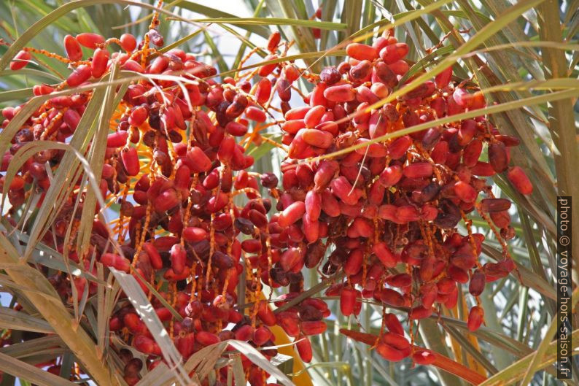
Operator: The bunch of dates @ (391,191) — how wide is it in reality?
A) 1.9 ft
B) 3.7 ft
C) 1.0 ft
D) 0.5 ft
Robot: C)
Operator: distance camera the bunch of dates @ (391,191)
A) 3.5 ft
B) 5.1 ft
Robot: B)
